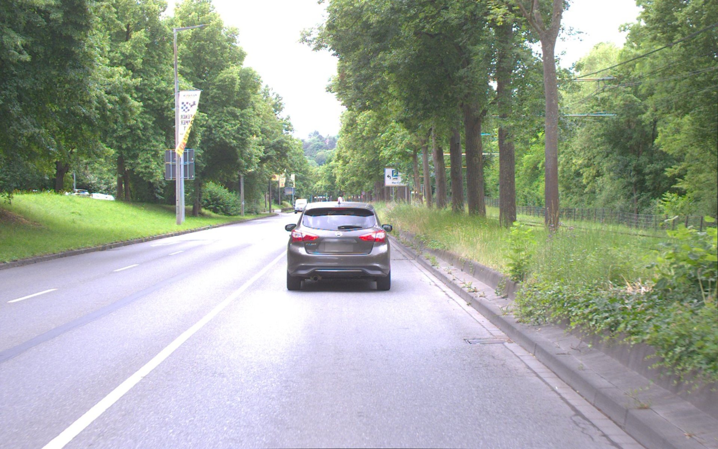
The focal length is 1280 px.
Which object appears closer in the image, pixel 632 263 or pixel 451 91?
pixel 632 263

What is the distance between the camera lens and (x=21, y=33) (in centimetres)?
3215

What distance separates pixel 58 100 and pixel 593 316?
92.8 ft

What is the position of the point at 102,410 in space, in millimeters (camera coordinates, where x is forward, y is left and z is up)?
(9162, 1818, -1352)

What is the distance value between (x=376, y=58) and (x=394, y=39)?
5852mm

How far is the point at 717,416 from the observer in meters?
8.00

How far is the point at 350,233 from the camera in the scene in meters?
20.7

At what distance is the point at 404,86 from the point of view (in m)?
45.7

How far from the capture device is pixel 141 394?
9885 millimetres

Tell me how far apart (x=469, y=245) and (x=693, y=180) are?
46675mm

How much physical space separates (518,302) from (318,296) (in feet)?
13.5

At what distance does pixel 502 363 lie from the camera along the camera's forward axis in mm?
12050

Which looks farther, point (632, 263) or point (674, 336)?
point (632, 263)

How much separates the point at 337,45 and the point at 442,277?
61.2ft

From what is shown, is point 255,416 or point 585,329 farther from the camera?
point 585,329

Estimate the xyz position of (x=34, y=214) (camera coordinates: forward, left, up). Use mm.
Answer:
(53107, 13358, 201)

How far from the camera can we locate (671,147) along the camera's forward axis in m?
78.2

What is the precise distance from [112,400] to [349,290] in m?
12.1

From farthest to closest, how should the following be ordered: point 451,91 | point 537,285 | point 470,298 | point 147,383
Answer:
point 451,91, point 470,298, point 537,285, point 147,383

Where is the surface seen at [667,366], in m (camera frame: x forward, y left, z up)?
(9.10, -2.21, -1.04)

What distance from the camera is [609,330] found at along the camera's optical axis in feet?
36.3

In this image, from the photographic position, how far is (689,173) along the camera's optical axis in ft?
255

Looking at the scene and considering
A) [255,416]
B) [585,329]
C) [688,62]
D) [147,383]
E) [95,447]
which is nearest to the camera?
[95,447]
